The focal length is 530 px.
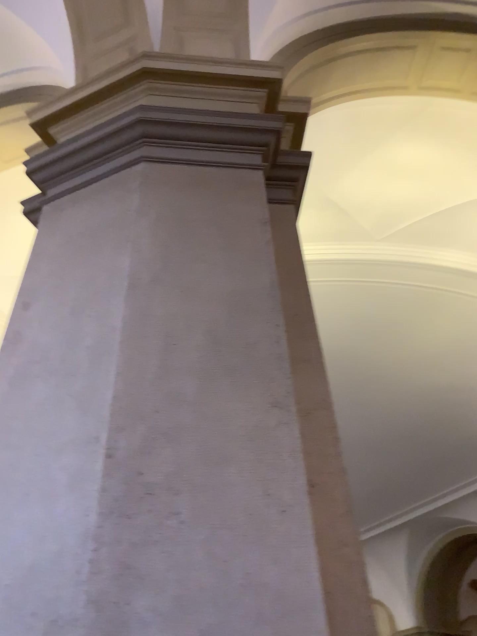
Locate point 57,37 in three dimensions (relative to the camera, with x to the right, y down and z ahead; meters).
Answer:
(-1.26, -1.93, 3.67)

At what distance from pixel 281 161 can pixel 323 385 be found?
1.27 m

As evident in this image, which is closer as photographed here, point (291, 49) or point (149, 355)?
point (149, 355)

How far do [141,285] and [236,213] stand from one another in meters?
0.57

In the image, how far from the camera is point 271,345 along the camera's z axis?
1.74 meters

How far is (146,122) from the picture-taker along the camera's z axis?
2523mm

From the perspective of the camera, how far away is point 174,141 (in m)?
2.50

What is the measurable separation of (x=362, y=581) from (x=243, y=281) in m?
1.04

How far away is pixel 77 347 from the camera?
178cm

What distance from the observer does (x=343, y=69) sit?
14.0 ft

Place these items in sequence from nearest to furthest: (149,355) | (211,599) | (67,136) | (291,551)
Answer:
(211,599) → (291,551) → (149,355) → (67,136)

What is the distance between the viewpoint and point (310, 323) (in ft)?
6.92

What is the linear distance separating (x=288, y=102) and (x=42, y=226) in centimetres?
155

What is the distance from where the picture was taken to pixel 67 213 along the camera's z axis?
94.5 inches

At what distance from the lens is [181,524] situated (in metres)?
1.33

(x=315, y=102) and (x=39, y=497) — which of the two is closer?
(x=39, y=497)

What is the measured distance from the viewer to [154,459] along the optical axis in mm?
1434

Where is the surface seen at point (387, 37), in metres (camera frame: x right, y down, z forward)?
(1.17, -2.21, 4.20)

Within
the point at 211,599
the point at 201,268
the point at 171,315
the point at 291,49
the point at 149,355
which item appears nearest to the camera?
the point at 211,599

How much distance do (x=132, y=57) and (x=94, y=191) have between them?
1.30 m

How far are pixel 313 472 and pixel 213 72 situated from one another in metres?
2.16

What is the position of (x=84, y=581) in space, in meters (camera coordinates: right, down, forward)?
(-0.36, 0.62, 1.24)

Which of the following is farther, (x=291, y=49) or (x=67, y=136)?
(x=291, y=49)
